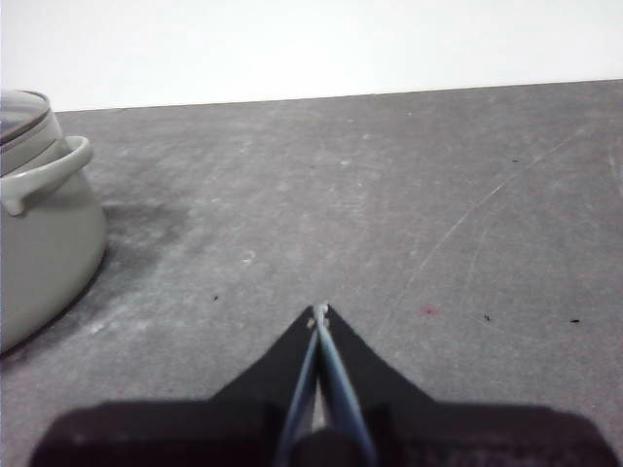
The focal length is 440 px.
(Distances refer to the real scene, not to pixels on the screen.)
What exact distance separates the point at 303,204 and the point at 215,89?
44.8 centimetres

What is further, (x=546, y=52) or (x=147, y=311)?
(x=546, y=52)

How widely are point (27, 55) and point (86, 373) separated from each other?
782 mm

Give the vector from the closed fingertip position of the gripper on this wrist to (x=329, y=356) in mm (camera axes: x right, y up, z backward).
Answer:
(2, -3, 33)

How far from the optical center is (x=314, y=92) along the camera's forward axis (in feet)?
2.508

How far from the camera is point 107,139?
69.1cm

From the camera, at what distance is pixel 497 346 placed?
269 millimetres

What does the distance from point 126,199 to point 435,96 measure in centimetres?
48.1

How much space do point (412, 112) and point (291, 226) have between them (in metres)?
0.329

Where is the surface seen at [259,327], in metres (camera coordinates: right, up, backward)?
(-0.042, -0.066, -0.305)

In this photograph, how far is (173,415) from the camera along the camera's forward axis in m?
0.055

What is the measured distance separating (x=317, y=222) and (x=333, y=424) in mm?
313

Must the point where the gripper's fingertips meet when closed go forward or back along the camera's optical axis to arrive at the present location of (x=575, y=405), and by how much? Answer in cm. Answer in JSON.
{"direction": "forward", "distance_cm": 9.7}

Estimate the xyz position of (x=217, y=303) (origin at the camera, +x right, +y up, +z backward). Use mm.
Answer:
(-77, -54, -332)

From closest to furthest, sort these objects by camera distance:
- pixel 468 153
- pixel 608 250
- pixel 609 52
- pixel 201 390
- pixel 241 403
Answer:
pixel 241 403 < pixel 201 390 < pixel 608 250 < pixel 468 153 < pixel 609 52

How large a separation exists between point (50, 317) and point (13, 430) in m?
0.083

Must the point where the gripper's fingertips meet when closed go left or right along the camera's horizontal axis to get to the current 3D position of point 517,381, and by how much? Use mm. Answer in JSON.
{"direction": "right", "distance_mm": 111}

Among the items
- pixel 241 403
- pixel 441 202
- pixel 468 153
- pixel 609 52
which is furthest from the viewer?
pixel 609 52

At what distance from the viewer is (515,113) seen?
1.945 feet

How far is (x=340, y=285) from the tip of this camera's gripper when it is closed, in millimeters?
200

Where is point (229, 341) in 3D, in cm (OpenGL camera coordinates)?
(-6.1, -7.5, -29.8)

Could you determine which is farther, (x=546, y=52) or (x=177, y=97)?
(x=177, y=97)

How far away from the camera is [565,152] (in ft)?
1.569

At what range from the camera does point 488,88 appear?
0.699 metres

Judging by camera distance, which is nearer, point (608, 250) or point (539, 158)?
point (608, 250)

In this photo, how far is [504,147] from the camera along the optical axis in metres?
0.506

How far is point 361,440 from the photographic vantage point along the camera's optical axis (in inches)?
2.93
